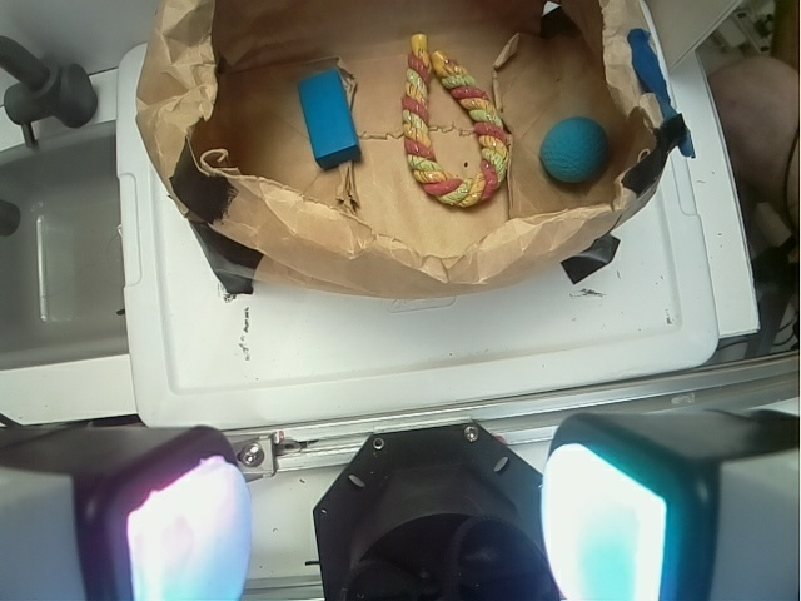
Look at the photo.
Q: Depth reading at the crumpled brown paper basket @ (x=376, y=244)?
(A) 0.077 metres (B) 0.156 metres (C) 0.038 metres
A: (B)
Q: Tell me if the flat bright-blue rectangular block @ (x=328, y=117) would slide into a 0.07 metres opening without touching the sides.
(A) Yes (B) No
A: (A)
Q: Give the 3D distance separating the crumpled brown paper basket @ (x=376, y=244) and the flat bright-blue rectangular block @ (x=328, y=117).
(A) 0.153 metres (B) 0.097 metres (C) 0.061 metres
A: (A)
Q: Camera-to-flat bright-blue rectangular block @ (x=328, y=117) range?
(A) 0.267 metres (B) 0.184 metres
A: (A)
